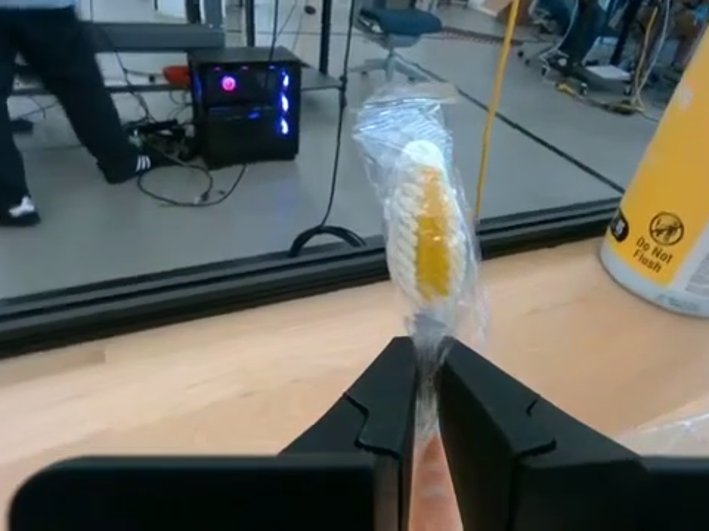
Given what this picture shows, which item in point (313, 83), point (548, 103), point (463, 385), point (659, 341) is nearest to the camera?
point (463, 385)

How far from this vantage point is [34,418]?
0.228m

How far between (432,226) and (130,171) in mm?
2241

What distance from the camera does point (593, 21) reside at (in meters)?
3.883

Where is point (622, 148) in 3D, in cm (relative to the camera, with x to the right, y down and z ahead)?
(177.1, -77.6, 306.6)

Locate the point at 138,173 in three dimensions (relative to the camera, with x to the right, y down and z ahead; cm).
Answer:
(-95.2, -40.7, 215.4)

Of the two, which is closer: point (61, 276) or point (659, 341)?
point (659, 341)

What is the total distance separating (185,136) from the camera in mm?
2323

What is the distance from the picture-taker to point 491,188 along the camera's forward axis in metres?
2.397

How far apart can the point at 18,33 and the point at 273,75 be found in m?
0.936

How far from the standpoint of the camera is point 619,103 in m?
3.670

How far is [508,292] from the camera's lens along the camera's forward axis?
340 mm

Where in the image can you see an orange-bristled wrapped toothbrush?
(426,242)

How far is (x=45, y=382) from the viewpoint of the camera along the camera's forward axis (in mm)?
245

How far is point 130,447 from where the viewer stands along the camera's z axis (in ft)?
0.723

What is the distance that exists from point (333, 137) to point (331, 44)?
3.316 ft
